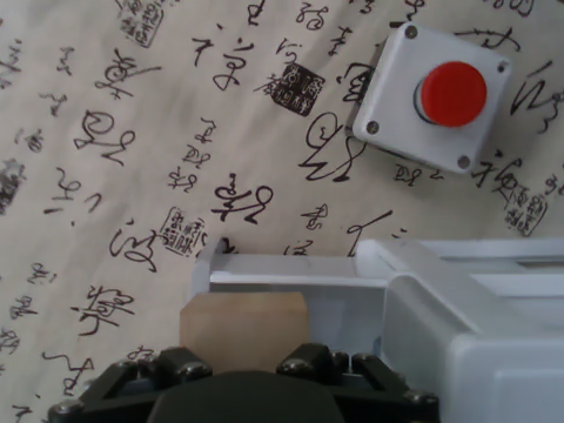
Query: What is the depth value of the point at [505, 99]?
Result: 36.4 cm
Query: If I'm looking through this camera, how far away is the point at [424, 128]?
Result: 30.1 cm
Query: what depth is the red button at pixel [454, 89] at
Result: 27.3 cm
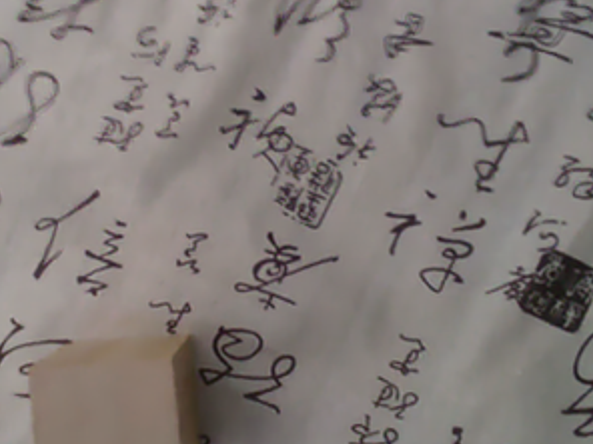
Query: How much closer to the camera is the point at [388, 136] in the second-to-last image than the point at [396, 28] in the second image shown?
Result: 8.4 cm
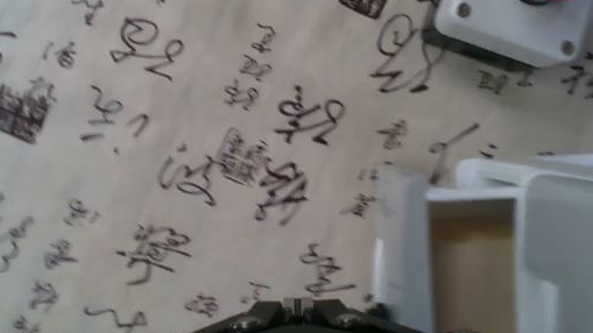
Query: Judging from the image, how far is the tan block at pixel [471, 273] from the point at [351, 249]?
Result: 9.1 cm
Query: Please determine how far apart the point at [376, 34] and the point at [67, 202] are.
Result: 21.1 cm
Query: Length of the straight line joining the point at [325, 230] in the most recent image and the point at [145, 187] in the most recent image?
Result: 11.3 cm
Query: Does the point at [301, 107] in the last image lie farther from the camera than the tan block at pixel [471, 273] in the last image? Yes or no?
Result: Yes
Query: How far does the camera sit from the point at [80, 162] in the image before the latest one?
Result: 38.3 cm
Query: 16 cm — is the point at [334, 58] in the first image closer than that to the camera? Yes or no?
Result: No
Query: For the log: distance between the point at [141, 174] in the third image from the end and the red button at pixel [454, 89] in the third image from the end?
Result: 20.4 cm
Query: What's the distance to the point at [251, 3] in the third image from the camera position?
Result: 31.2 cm
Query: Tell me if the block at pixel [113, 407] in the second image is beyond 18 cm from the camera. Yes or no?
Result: Yes
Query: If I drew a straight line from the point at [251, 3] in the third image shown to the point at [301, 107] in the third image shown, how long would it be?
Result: 6.9 cm
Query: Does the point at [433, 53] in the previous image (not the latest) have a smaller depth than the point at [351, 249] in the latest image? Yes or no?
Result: No
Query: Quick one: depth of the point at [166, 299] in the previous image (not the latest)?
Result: 38.7 cm
